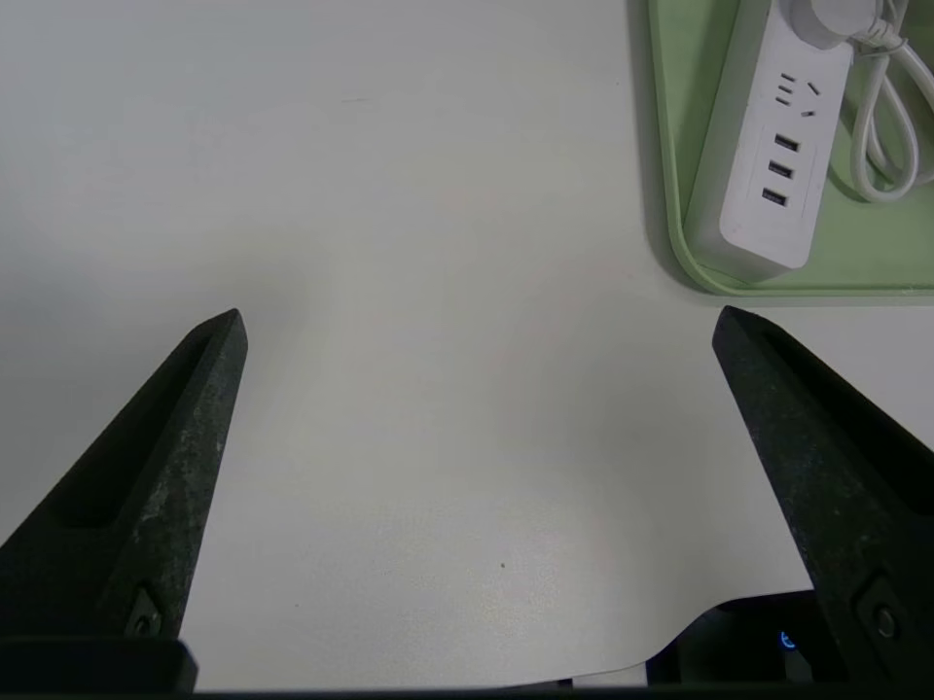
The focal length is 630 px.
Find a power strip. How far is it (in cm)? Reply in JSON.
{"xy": [757, 191], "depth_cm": 28.7}
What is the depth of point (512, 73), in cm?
30.6
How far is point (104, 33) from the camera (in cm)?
27.1
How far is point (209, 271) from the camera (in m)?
0.268
